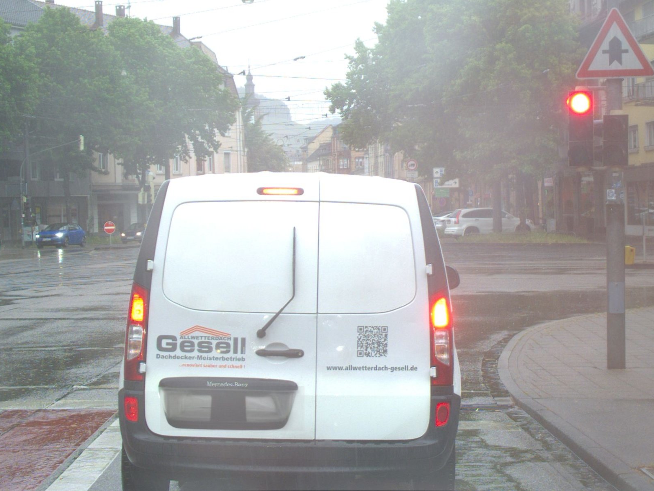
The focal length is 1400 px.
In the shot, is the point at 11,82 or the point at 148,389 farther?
the point at 11,82

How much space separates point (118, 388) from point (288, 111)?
158 centimetres

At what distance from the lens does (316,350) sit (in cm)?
683

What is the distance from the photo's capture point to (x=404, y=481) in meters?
6.82

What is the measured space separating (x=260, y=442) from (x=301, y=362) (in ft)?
1.43

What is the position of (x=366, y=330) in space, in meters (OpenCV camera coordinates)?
(0.19, 0.41, 6.82)

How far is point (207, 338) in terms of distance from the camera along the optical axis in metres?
6.88

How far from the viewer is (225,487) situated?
22.2 ft

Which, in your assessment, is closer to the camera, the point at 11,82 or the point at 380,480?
the point at 380,480

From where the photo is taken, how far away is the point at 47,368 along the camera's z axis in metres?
6.82

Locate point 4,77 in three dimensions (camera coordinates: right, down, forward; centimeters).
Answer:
(-1810, -934, 7875)

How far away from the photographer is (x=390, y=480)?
6.79 meters

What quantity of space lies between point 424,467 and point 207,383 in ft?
3.72

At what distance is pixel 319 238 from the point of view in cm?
689

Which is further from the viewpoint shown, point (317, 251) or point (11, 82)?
point (11, 82)

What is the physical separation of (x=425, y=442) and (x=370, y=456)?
28 cm

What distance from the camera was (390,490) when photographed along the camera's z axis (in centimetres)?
676

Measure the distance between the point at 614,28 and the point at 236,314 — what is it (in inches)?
345

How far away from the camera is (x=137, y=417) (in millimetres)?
6920

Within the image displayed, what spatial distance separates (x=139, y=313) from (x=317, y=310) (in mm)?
892

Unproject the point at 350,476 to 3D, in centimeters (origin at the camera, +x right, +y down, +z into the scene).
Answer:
(12, 111, 678)
